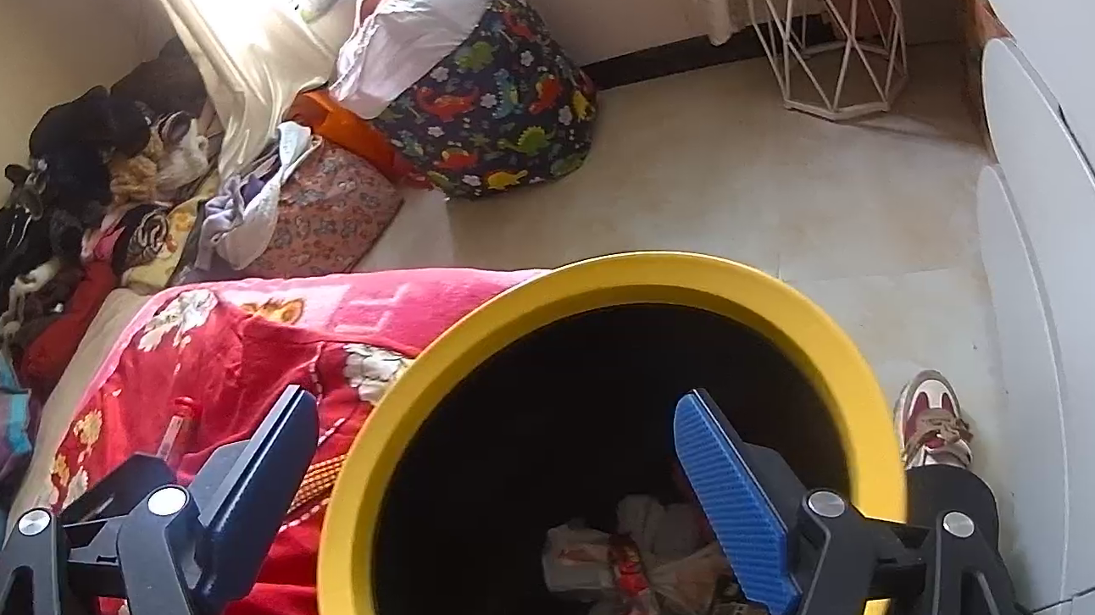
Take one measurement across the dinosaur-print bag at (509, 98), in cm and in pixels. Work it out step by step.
Physical size ~ 49.7 cm
Endpoints: (441, 188), (554, 40)
Size in pixels = sqrt((554 - 441)**2 + (188 - 40)**2) = 186 px
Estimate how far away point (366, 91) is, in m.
1.13
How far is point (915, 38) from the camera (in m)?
0.84
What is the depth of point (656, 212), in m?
1.06
